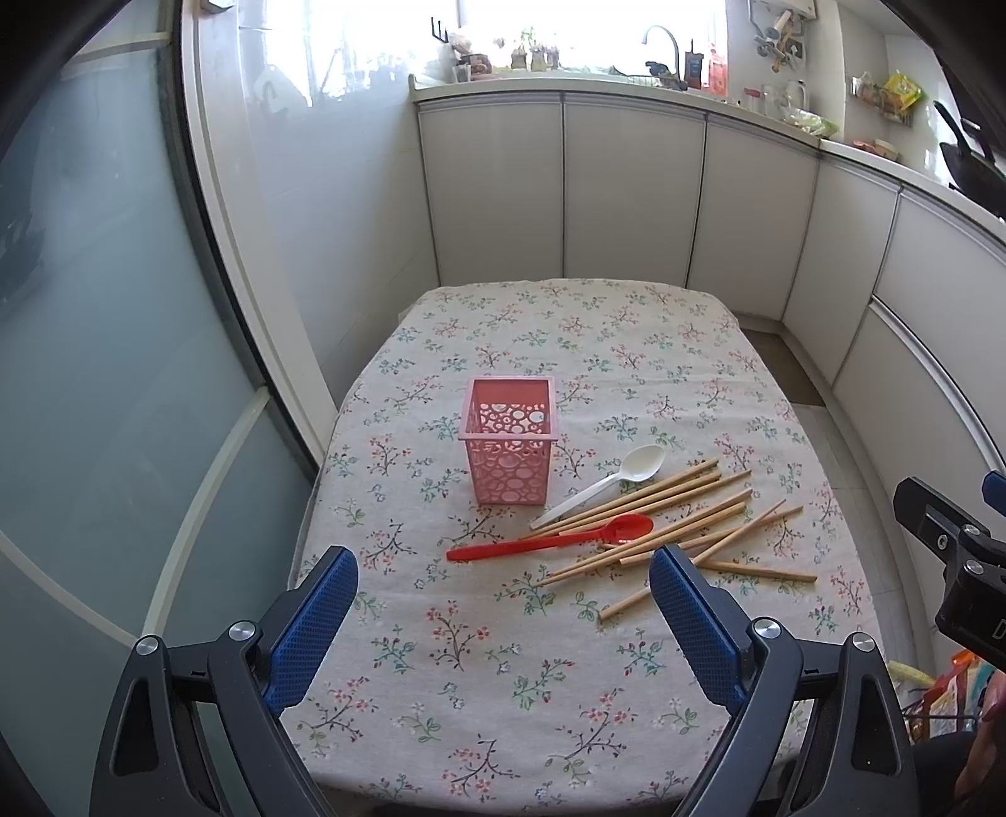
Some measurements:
Check whether the width of the pink perforated utensil holder at (515, 435) is under 0.03 meters. no
quick check: the white plastic spoon at (644, 460) or the pink perforated utensil holder at (515, 435) closer to cam? pink perforated utensil holder
How long is the pink perforated utensil holder at (515, 435) physically? I need it in meters. Just the number. 0.118
What's the distance to the red spoon at (630, 526) from the camera position? I need it in meters. Just the number. 0.340
What's the spatial distance between the pink perforated utensil holder at (515, 435) and the white plastic spoon at (644, 460)? I need it in meters. Just the number. 0.167
